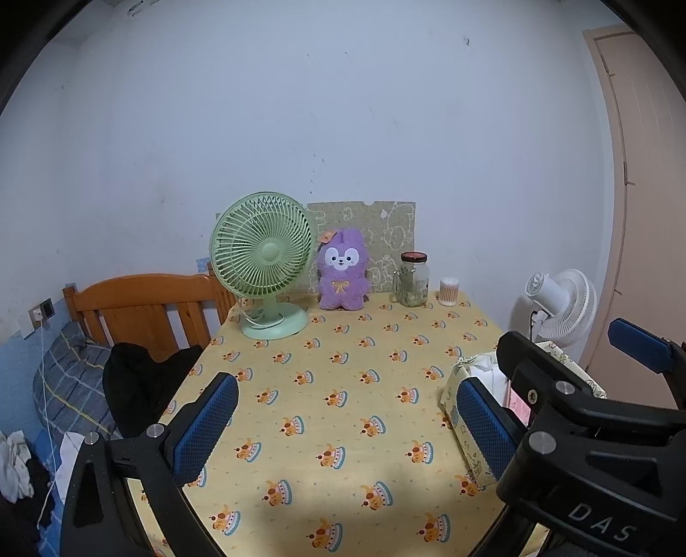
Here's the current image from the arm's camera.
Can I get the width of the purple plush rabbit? roughly 4.8 inches
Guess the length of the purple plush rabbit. roughly 8.7 inches
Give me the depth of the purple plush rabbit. roughly 27.4 inches
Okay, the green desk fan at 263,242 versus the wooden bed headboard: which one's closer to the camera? the green desk fan
